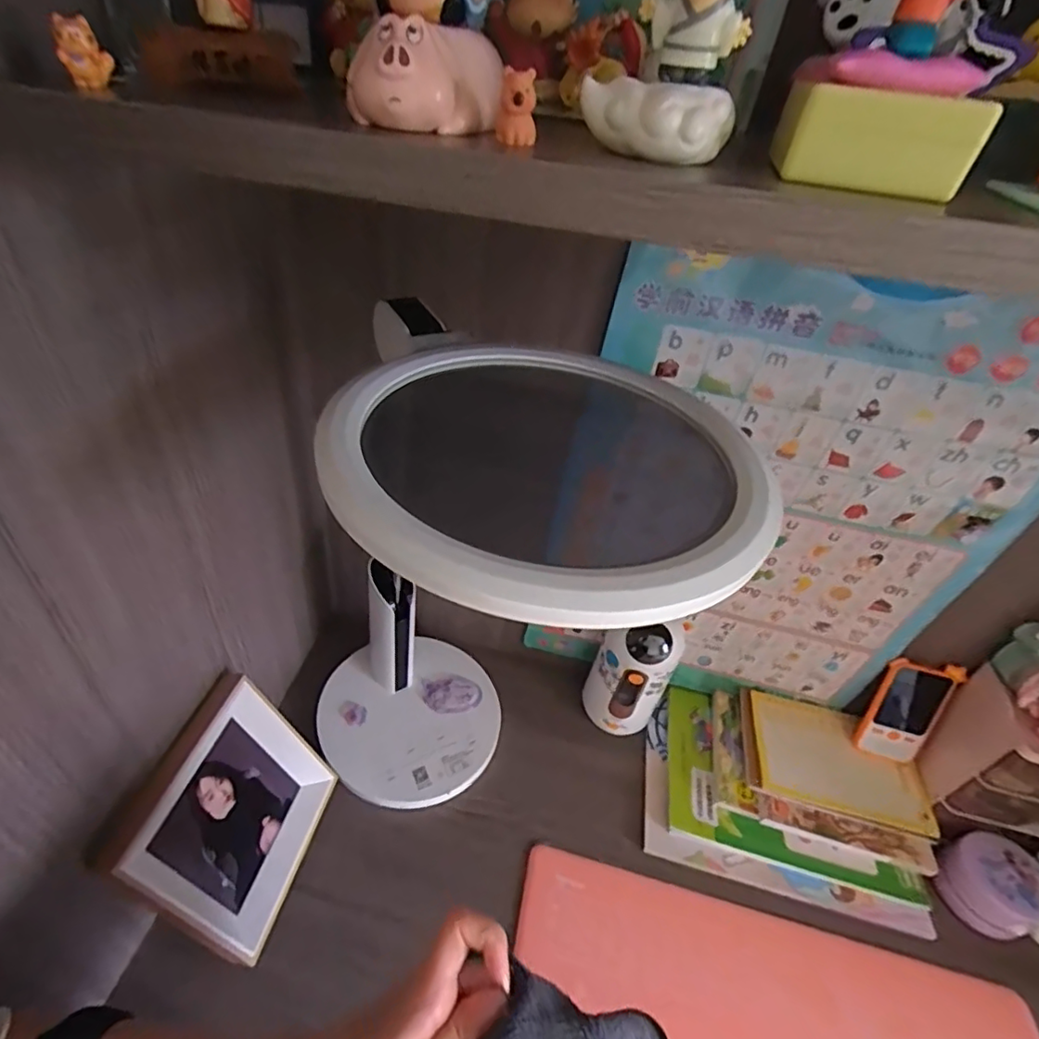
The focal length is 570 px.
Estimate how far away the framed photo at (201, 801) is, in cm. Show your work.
Opposite edges: (297, 731), (167, 917)
True size ≈ 20.6 cm
Apparent size = √((297 - 167)² + (917 - 731)²) = 227 px
Depth = focal length · true size / apparent size = 570 · 20.6 / 227 = 51.7 cm
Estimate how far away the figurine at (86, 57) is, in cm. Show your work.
Opposite edges: (55, 12), (104, 91)
True size ≈ 3.4 cm
Apparent size = √((104 - 55)² + (91 - 12)²) = 93 px
Depth = focal length · true size / apparent size = 570 · 3.4 / 93 = 20.8 cm
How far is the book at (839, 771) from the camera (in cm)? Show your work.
Opposite edges: (749, 770), (937, 824)
True size ≈ 22.1 cm
Apparent size = √((937 - 749)² + (824 - 770)²) = 196 px
Depth = focal length · true size / apparent size = 570 · 22.1 / 196 = 64.3 cm
